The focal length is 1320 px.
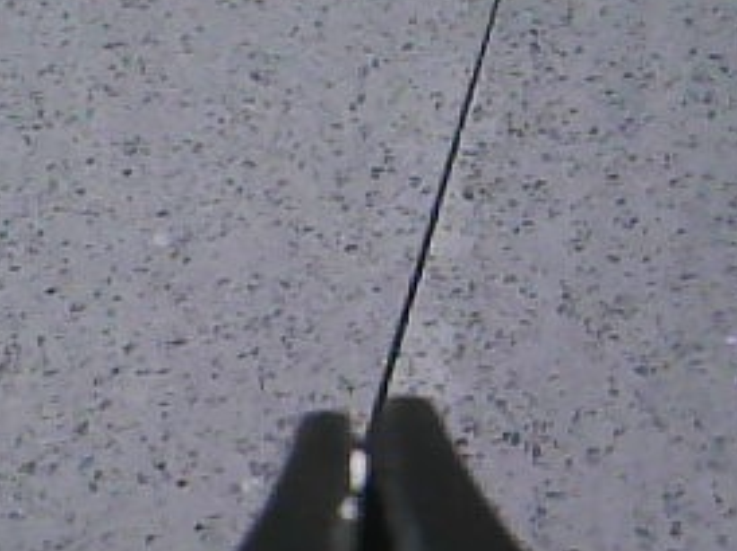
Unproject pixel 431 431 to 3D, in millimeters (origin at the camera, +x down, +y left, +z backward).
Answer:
(13, -5, -110)

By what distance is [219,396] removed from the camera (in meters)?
0.297

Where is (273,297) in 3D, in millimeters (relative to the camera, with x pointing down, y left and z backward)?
(5, 22, -312)

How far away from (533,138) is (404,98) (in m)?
0.036

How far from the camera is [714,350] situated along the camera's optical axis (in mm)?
305

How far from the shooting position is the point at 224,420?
0.965 feet

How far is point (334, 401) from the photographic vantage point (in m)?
0.297

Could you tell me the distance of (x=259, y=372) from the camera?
301 millimetres

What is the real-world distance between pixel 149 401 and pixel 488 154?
4.19 inches

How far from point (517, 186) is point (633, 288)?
0.039 metres

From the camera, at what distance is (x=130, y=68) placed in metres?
0.354

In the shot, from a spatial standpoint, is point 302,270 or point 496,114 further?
point 496,114

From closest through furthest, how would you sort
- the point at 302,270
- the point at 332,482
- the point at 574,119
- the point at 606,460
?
the point at 332,482
the point at 606,460
the point at 302,270
the point at 574,119

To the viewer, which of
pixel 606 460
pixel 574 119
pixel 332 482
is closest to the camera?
pixel 332 482

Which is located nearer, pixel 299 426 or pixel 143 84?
pixel 299 426

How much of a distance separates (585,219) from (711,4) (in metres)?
0.087

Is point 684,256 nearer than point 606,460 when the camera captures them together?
No

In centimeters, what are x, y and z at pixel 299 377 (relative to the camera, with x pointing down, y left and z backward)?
(2.3, 1.5, -30.0)

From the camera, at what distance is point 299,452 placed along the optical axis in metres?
0.106

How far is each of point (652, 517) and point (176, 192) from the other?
13.7 cm

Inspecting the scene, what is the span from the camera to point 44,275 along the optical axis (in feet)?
1.036

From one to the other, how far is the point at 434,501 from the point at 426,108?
0.844 feet

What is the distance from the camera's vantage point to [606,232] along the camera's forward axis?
323 mm
